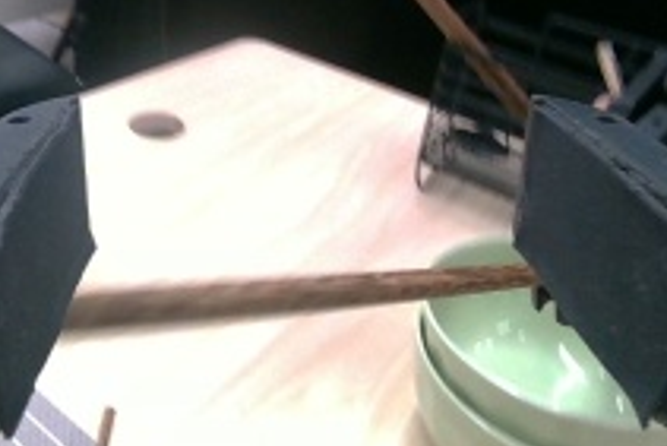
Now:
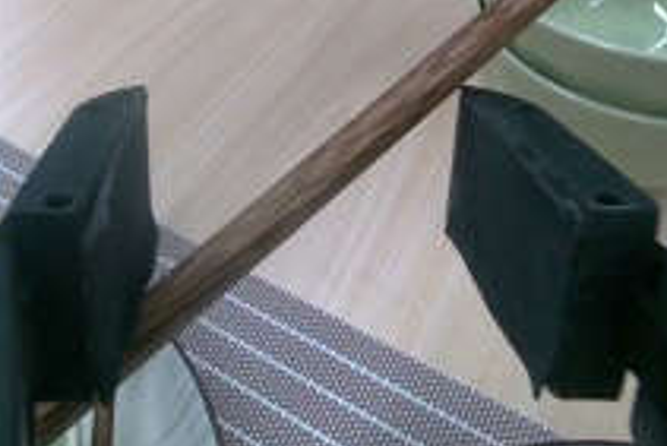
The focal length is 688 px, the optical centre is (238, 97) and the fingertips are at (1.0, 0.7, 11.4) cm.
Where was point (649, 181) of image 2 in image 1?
out of view
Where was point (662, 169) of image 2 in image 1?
out of view
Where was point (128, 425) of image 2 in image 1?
out of view
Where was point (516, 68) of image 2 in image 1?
[440, 388]
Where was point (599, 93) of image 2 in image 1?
[505, 423]
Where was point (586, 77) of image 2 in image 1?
[495, 409]
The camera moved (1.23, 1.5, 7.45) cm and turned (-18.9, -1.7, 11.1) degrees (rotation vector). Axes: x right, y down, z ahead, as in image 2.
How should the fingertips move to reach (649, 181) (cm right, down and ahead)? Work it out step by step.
In image 1: out of view, so can't triangulate
Depth by eye: about 24.6 cm
Right of the camera: about 14.9 cm
Down from the camera: about 3.0 cm
Offset = (right, down, depth) - fingertips = (14.9, 3.0, 24.6) - (1.0, 0.7, 11.4) = (13.9, 2.3, 13.2) cm
Between the fingers? no
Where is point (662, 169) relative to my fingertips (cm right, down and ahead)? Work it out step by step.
In image 1: out of view, so can't triangulate
Depth by eye: about 23.6 cm
Right of the camera: about 14.7 cm
Down from the camera: about 2.5 cm
Offset = (right, down, depth) - fingertips = (14.7, 2.5, 23.6) - (1.0, 0.7, 11.4) = (13.7, 1.8, 12.2) cm
Between the fingers? no
